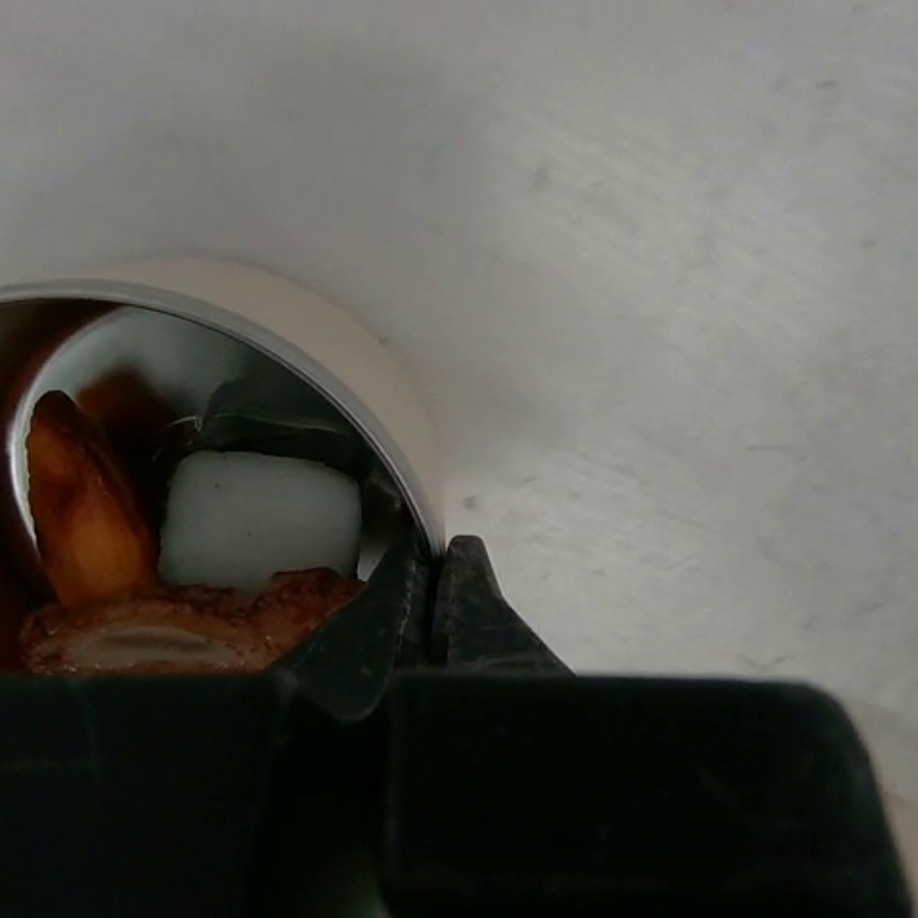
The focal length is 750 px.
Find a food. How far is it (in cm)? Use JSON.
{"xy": [96, 544], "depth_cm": 15.3}
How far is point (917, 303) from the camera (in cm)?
18.1
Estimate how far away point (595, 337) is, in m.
0.182
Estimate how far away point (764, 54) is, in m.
0.161
